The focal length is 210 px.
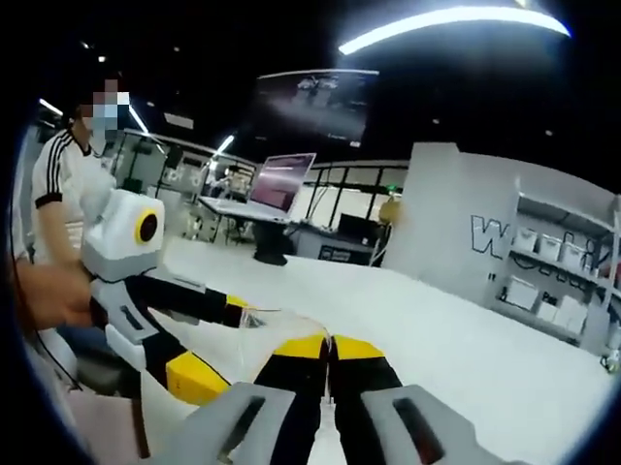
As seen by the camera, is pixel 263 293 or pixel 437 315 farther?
pixel 437 315

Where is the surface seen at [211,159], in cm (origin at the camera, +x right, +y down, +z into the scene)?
(-283.3, -209.8, 435.5)

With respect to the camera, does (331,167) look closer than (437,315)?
No

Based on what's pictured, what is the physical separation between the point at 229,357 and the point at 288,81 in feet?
3.09

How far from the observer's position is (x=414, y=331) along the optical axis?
1.216 feet

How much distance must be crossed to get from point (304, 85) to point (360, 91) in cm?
23.8

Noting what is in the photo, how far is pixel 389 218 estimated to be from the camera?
2621mm

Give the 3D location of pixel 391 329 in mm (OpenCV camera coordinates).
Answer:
(134, 172, 360)

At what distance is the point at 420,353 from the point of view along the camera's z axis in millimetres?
285

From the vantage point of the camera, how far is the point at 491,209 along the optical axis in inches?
77.16

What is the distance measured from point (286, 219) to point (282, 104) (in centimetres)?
48.8

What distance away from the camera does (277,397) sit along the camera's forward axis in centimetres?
4.9

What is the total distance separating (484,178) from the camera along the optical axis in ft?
6.65

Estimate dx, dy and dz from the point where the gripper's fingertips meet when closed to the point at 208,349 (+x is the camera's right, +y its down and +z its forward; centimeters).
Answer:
(-13.5, 6.1, 4.7)

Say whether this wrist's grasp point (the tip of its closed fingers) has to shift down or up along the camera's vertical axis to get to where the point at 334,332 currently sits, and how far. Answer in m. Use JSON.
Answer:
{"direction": "down", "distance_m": 0.089}

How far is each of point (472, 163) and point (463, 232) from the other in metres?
1.01

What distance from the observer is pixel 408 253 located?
269.8 centimetres

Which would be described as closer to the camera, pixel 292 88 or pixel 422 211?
pixel 292 88

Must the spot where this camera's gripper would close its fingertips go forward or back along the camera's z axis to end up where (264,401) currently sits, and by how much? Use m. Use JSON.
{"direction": "back", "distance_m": 0.080}

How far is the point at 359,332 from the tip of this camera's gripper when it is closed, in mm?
226

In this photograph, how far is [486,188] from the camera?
201.0 cm

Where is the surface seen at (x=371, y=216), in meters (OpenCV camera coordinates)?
(0.951, -0.500, 3.953)

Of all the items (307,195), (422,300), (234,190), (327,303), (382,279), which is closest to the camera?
(327,303)

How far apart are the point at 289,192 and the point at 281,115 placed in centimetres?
33.3

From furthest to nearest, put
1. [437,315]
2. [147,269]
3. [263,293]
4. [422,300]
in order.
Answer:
[422,300]
[437,315]
[263,293]
[147,269]

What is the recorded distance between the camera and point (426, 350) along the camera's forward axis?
0.30 m

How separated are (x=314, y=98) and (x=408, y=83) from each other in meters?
1.91
